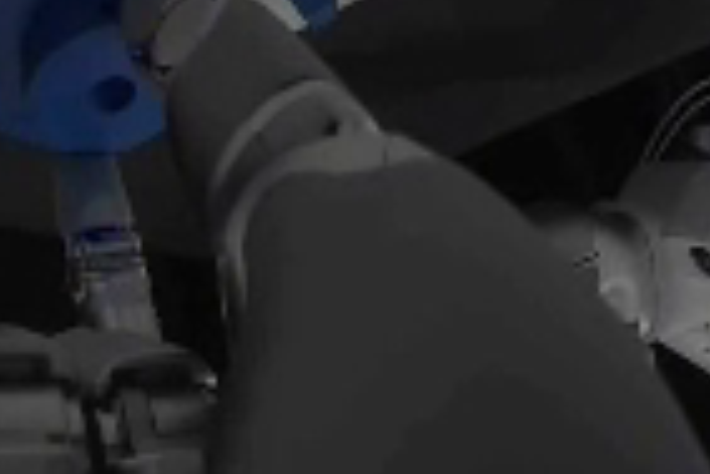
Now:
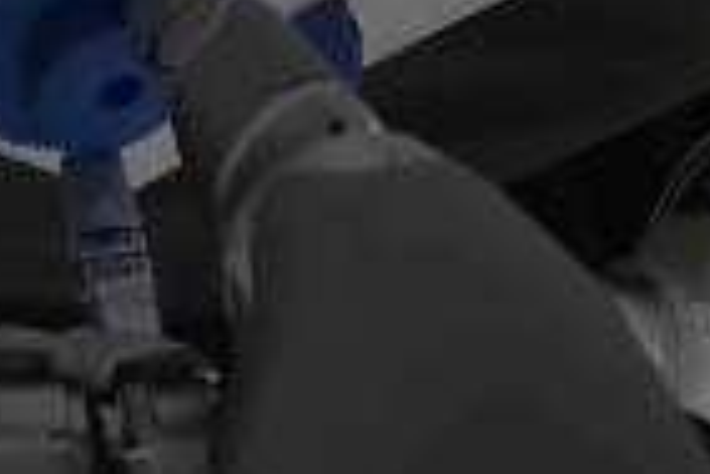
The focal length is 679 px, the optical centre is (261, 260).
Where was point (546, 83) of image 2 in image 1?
[530, 29]
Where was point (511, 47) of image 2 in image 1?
out of view
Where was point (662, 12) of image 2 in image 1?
out of view
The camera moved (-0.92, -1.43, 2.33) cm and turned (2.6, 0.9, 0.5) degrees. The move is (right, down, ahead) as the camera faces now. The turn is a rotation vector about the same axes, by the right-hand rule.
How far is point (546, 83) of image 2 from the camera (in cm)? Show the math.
Same point in image 1: (530, 29)
Lens distortion: too large to triangulate
Estimated depth ≈ 38.0 cm
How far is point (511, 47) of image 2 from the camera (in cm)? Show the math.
Same point in image 1: out of view, so can't triangulate
Estimated depth ≈ 30.8 cm
